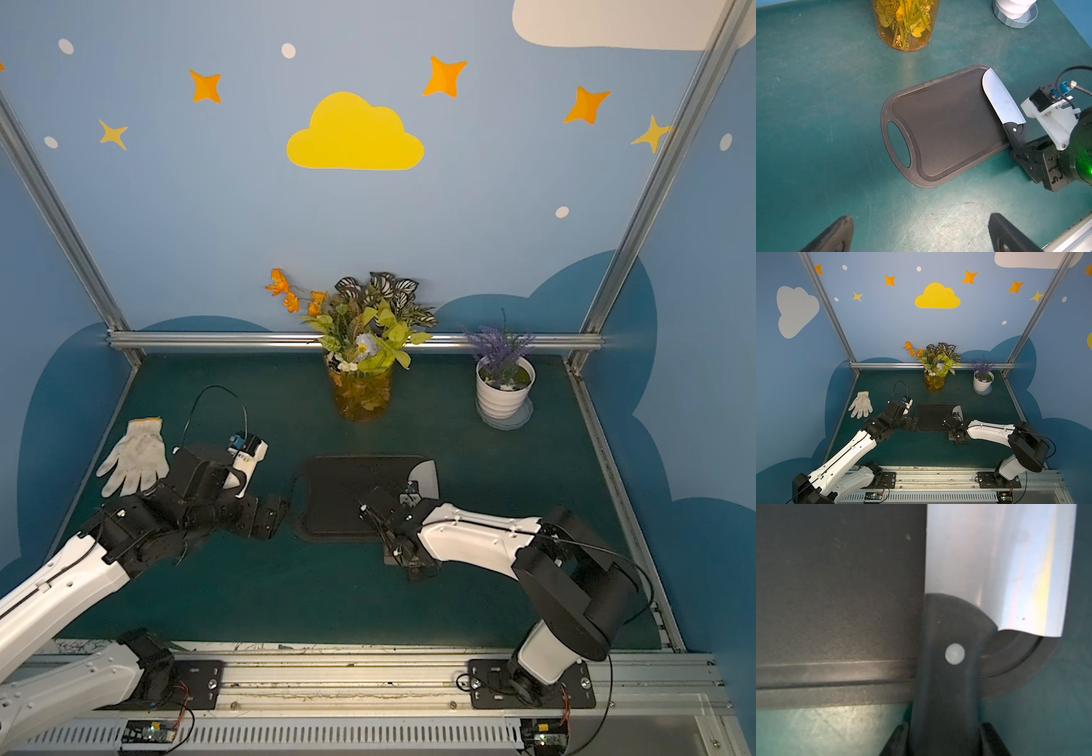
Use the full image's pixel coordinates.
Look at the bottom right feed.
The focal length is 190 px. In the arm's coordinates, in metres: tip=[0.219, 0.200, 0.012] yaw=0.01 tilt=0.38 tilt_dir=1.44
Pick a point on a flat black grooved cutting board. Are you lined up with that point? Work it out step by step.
Flat black grooved cutting board: pixel (784, 558)
Where the gripper would land: (937, 741)
Offset right in the picture ≈ -0.070 m
Offset up in the picture ≈ 0.083 m
Picture right, in the arm's axes = (cos(yaw), sin(yaw)) = (cos(0.01), sin(0.01)) = (1.000, 0.010)
Picture up, in the arm's axes = (-sin(yaw), cos(yaw)) = (-0.010, 1.000)
Move = offset right * picture right + offset up * picture up = -0.070 * (1.000, 0.010) + 0.083 * (-0.010, 1.000) = (-0.071, 0.082) m
Target = tip + move = (0.219, 0.200) + (-0.071, 0.082) = (0.148, 0.282) m
Distance to move = sqrt((-0.071)^2 + 0.082^2) = 0.108 m
Lined up (within 0.02 m)? 0.108 >= 0.02, so no
